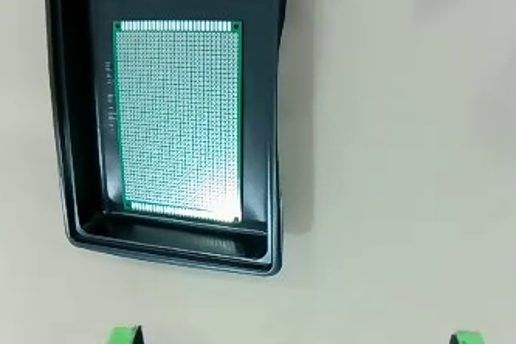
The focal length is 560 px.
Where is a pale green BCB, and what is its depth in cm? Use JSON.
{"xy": [175, 121], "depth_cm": 32.0}
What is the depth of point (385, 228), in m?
0.314
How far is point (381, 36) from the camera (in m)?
0.276
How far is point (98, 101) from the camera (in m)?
0.326
